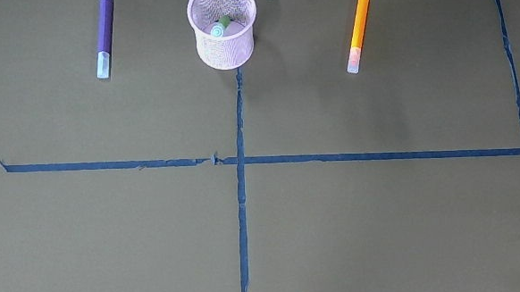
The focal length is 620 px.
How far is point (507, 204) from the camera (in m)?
0.828
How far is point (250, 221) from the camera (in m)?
0.802
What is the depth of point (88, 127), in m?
0.844
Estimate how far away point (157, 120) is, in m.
0.852
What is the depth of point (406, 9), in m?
0.945
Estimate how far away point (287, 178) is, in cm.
82.5
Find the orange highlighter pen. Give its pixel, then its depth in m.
(362, 14), 0.927 m
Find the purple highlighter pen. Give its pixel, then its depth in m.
(105, 24), 0.902 m
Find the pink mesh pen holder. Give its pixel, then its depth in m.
(222, 12), 0.906 m
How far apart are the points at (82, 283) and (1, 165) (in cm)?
19.4
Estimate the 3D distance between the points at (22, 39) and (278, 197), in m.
0.436
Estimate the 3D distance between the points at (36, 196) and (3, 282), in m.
0.111
